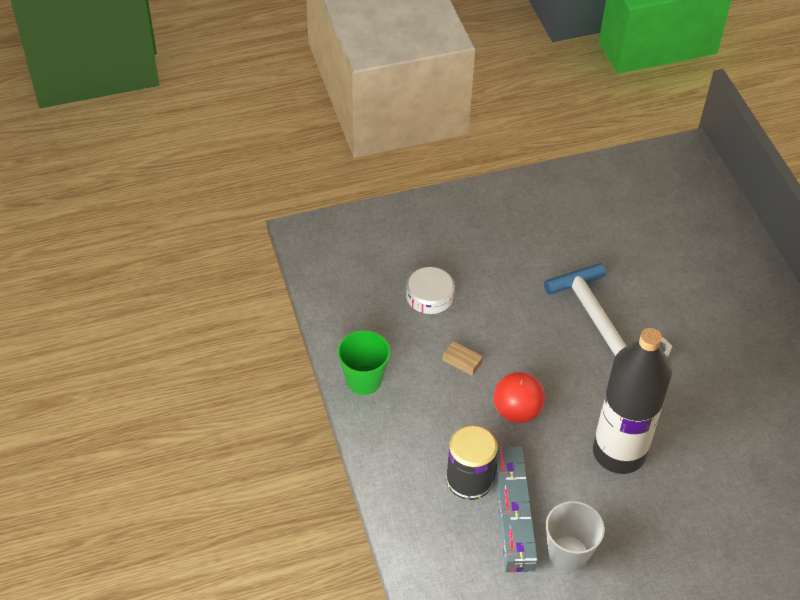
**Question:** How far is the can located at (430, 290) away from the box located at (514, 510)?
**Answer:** Approximately 45cm.

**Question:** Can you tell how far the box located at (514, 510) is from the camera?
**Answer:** I'd estimate 207cm.

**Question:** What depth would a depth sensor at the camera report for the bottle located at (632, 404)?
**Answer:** Approximately 200cm.

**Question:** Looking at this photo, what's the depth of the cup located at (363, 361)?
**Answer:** The depth is 227cm.

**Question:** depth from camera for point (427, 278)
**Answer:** 235cm, roughly.

